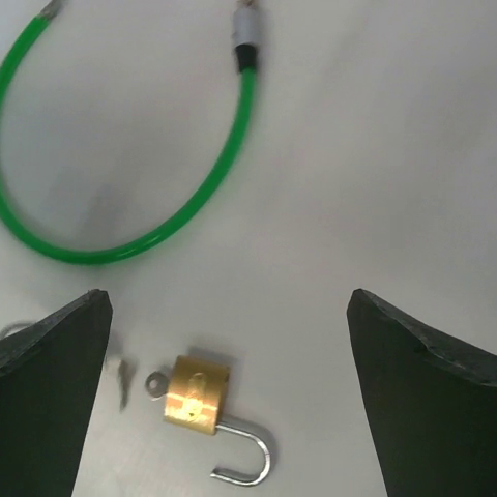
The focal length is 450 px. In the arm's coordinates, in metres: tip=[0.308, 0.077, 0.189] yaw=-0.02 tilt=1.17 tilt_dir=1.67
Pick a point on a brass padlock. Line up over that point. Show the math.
Brass padlock: pixel (193, 388)
Where the gripper would land: (300, 336)
Error right in the picture ≈ -0.074 m
Error up in the picture ≈ -0.036 m
Picture right, in the arm's axes = (cos(yaw), sin(yaw)) = (cos(-0.02), sin(-0.02)) = (1.000, -0.020)
Picture up, in the arm's axes = (-sin(yaw), cos(yaw)) = (0.020, 1.000)
Move = error right * picture right + error up * picture up = -0.074 * (1.000, -0.020) + (-0.036) * (0.020, 1.000) = (-0.075, -0.035) m
New position = tip + move = (0.308, 0.077) + (-0.075, -0.035) = (0.233, 0.042) m
Length of the move = sqrt((-0.075)^2 + (-0.035)^2) = 0.083 m
Lined up before the move (within 0.02 m)? 0.083 >= 0.02, so no
